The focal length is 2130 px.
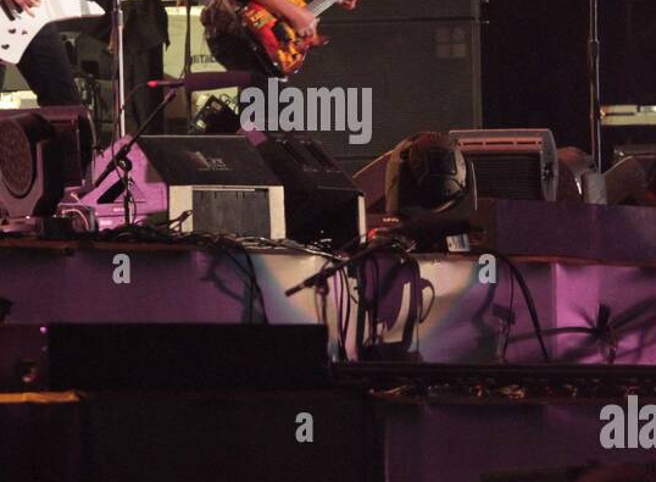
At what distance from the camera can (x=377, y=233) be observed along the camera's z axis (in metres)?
5.97

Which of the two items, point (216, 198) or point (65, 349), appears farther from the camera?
point (216, 198)

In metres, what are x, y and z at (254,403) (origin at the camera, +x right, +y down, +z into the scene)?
(-0.14, 0.30, 3.99)

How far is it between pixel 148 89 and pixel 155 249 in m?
3.77

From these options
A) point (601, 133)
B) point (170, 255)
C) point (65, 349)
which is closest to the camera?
point (65, 349)

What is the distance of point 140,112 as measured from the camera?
9.08 m

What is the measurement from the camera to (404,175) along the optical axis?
6203 millimetres

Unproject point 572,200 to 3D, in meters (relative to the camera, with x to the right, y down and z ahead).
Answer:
(0.80, -0.13, 7.01)

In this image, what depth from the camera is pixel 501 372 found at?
464 centimetres

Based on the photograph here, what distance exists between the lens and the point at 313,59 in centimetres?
887

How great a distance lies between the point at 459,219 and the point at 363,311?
0.59m

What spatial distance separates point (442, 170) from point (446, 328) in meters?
0.59

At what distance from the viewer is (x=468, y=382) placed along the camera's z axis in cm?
466

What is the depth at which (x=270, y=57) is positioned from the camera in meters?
7.66

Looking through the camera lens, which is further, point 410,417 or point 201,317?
point 201,317

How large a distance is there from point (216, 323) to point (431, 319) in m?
1.65

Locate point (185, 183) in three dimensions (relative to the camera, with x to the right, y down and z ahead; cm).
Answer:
(-40, -16, 595)

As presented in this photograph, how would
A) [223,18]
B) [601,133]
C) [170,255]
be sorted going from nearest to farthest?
[170,255]
[223,18]
[601,133]

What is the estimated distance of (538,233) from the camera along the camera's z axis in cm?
608

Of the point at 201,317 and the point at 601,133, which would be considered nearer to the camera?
the point at 201,317

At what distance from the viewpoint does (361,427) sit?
409 centimetres

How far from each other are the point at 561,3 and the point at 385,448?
5920 mm

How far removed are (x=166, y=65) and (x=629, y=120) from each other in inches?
83.0
